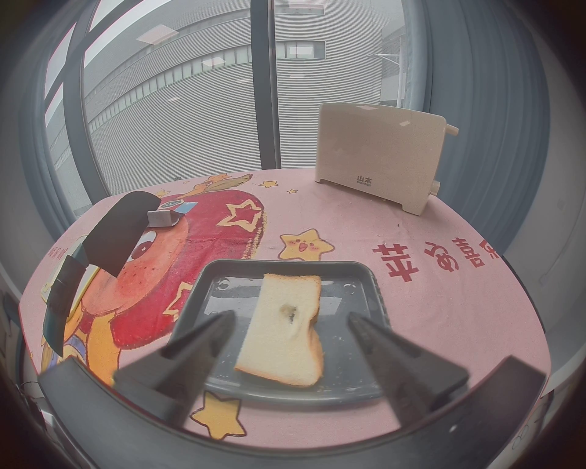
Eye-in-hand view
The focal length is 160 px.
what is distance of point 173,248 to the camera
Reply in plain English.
18.6 cm from the camera.

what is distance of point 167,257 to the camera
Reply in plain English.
17.3 cm from the camera.

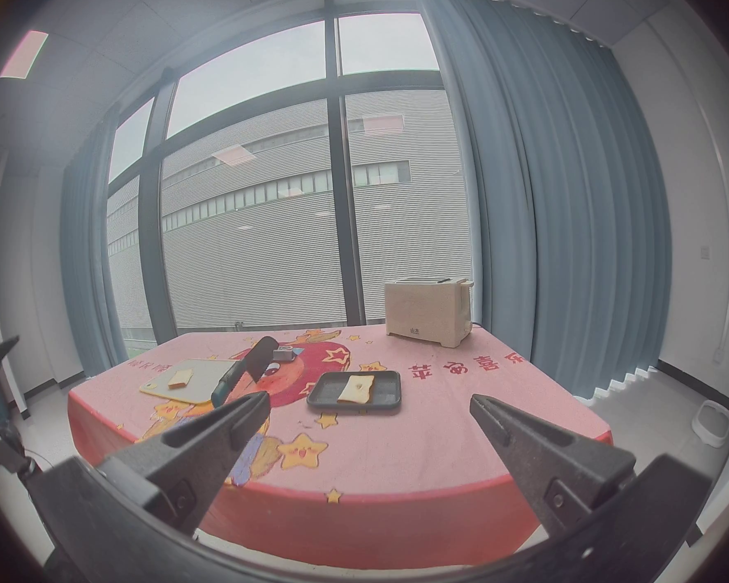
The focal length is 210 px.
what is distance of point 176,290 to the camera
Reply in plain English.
126.5 cm from the camera.

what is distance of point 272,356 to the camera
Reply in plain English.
51.1 cm from the camera.

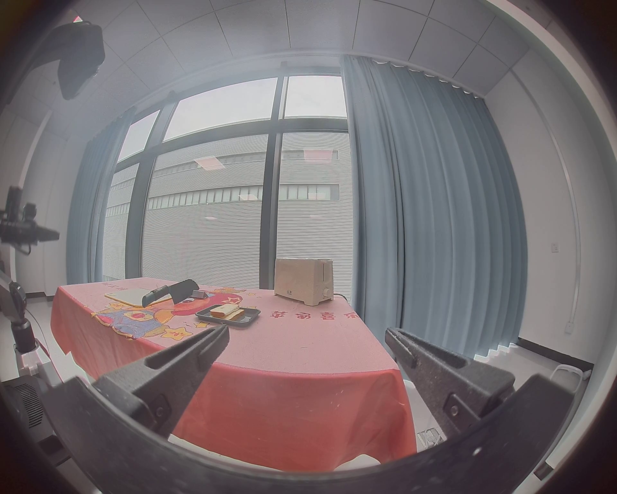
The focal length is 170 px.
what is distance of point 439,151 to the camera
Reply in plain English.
92.9 cm from the camera.

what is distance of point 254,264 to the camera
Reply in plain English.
119.8 cm from the camera.

